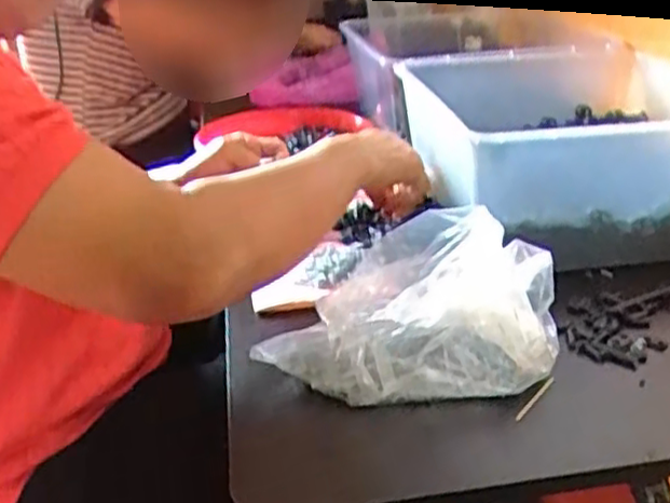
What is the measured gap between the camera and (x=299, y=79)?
1.30m

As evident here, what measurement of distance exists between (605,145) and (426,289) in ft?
0.79

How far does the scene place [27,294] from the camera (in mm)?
580

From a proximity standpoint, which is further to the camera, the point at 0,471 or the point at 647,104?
the point at 647,104

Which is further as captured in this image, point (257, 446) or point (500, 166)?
point (500, 166)

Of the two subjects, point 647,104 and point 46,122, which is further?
point 647,104

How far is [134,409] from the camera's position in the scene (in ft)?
2.45

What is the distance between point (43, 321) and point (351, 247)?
298mm

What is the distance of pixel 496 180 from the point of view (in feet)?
2.06

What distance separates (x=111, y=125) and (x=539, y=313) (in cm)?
141.8

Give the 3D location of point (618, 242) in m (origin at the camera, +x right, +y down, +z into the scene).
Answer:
(0.259, -0.008, 0.688)

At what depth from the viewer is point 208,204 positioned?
1.839 ft

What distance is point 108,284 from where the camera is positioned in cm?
60.1

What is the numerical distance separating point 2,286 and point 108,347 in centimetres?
14.5

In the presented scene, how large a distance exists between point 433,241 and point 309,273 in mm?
144

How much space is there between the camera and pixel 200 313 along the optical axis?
1.885 ft

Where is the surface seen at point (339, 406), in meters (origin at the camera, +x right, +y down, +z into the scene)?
(0.003, 0.111, 0.549)

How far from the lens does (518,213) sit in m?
0.67

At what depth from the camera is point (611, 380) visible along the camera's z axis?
1.828 feet

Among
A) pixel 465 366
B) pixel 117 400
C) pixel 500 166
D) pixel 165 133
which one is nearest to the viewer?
pixel 465 366

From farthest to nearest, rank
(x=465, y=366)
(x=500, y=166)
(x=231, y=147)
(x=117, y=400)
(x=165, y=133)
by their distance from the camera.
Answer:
1. (x=165, y=133)
2. (x=231, y=147)
3. (x=117, y=400)
4. (x=500, y=166)
5. (x=465, y=366)

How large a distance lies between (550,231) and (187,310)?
313mm

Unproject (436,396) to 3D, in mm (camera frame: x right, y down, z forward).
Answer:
(70, 100, 524)
